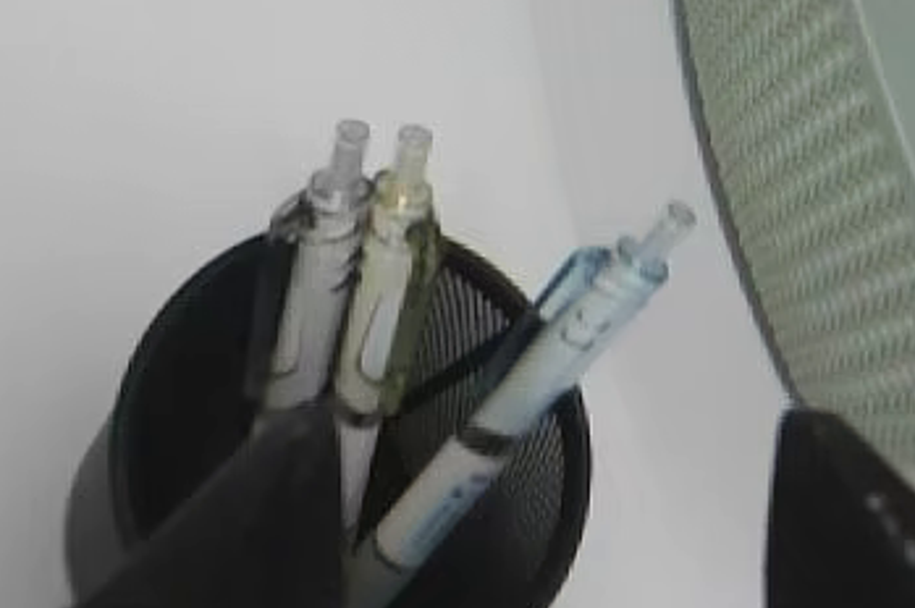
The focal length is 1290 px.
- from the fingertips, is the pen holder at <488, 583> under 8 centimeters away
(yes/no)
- No.
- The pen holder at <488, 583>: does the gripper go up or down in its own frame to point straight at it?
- Down.
